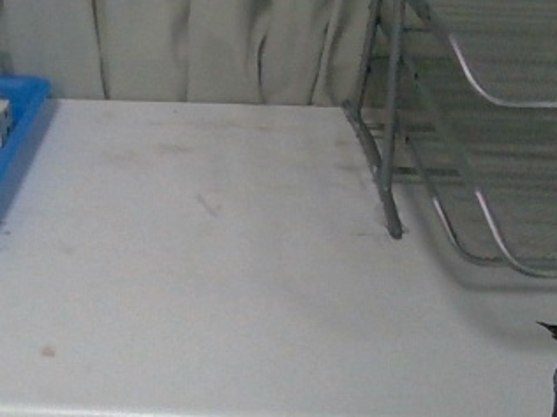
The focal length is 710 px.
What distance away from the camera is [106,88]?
0.792 m

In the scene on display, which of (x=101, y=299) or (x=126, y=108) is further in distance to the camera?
(x=126, y=108)

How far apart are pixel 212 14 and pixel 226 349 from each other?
1.289ft

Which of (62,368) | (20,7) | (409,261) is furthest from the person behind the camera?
(20,7)

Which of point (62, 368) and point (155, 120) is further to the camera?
point (155, 120)

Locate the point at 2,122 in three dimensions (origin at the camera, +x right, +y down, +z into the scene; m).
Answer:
(-0.275, -0.086, 0.675)

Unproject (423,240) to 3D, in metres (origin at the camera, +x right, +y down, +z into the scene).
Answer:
(0.119, 0.026, 0.601)

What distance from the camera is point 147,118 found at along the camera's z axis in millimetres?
757

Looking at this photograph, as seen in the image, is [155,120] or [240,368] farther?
[155,120]

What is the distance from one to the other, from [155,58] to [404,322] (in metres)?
0.422

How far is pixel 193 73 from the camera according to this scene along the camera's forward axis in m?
0.775

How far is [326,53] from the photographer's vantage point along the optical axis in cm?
76.0

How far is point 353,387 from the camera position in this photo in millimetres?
457

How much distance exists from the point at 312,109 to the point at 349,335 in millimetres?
370

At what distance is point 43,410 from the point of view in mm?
413

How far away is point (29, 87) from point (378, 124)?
383 mm

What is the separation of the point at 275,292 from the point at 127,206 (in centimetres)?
16.6

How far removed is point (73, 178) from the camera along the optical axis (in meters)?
0.641

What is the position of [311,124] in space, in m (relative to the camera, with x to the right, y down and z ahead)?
(0.034, -0.093, 0.777)

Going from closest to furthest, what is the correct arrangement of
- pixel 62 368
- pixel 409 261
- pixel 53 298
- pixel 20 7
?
1. pixel 62 368
2. pixel 53 298
3. pixel 409 261
4. pixel 20 7

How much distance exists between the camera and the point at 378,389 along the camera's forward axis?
0.457m

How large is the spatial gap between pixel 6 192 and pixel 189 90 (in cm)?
26.0

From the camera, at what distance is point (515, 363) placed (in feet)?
1.607
